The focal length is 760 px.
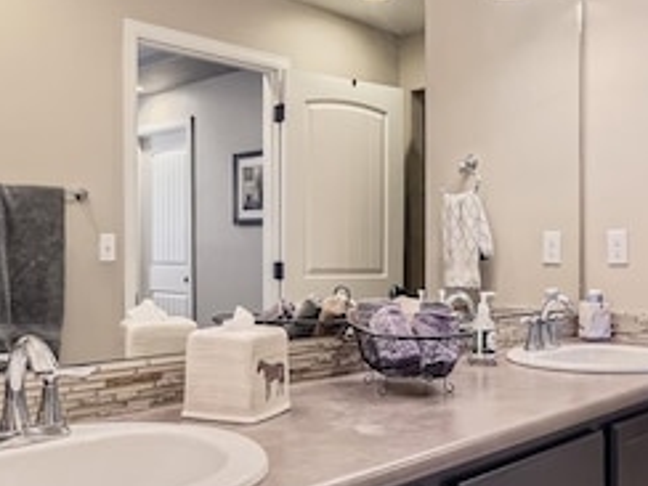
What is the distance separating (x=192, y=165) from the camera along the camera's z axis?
161 cm

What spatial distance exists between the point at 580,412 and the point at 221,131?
95 cm

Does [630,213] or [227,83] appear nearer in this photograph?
[227,83]

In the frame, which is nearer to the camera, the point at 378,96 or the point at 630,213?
the point at 378,96

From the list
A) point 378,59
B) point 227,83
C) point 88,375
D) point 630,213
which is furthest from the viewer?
point 630,213

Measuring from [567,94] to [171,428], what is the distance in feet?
6.10

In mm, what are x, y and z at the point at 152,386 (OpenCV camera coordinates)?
(-316, 272, 1486)

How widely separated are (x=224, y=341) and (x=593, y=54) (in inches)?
71.1

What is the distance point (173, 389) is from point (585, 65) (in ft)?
5.99

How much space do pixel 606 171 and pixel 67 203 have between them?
1.78m

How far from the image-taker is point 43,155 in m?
1.40

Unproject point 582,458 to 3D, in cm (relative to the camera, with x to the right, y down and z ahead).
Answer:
(52, 43, 147)

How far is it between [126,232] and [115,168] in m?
0.12

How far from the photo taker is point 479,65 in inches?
91.0

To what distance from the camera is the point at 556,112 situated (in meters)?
2.51

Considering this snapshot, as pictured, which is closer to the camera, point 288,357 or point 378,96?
point 288,357

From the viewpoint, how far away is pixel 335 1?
1899mm

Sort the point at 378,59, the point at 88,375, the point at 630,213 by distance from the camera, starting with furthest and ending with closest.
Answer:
the point at 630,213
the point at 378,59
the point at 88,375

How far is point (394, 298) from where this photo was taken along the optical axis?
2034mm

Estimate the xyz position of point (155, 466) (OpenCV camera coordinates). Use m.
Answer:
(-0.26, 0.35, 1.22)

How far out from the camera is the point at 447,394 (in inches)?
62.8

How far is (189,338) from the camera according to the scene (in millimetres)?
1410

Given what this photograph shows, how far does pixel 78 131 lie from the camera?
4.76 feet
